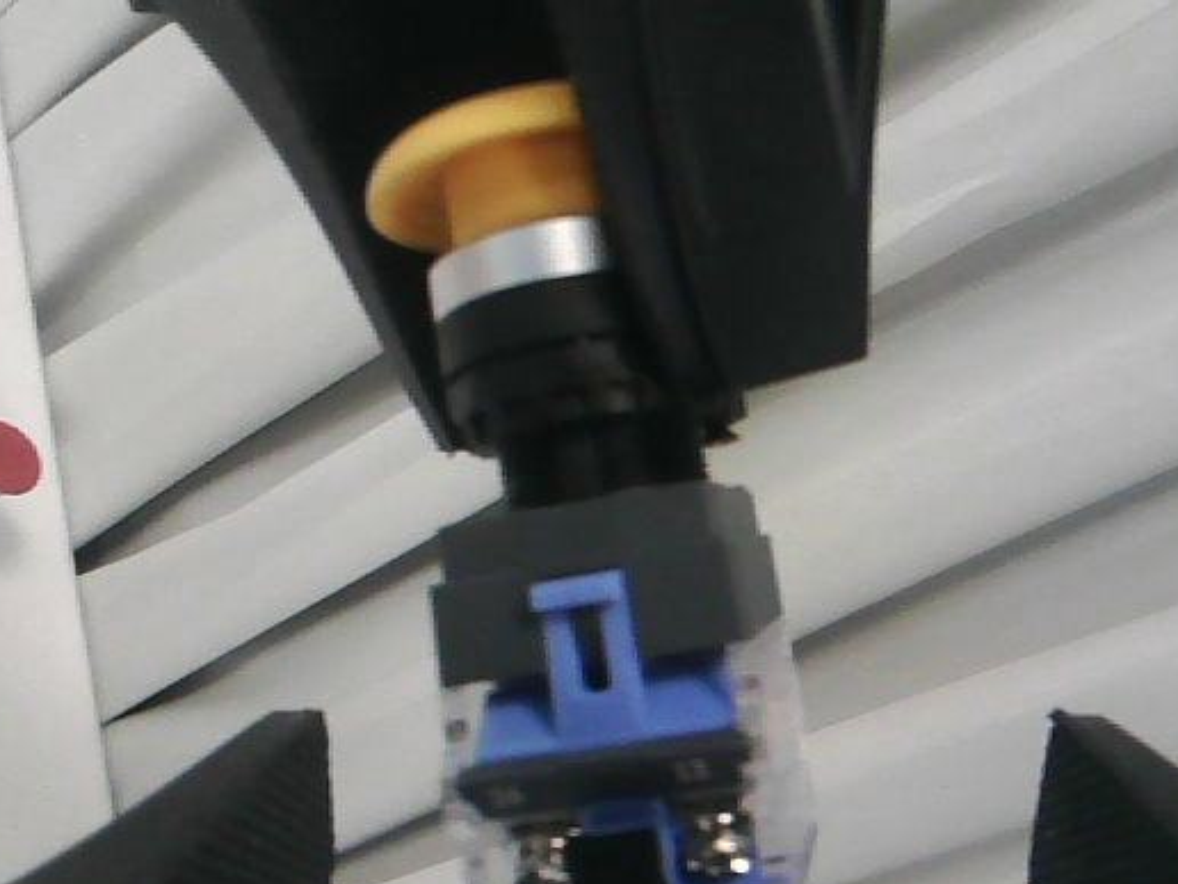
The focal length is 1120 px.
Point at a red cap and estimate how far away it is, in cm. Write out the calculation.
Position in the image: (1, 457)
Opposite edges: (2, 421), (2, 494)
Apparent size = 494 - 421 = 73 px
Real size ≈ 3.6 cm
Depth = focal length × real size / apparent size = 1120 × 3.6 / 73 = 55.2 cm
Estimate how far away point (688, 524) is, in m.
0.090
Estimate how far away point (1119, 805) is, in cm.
9.9
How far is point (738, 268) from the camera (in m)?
0.097
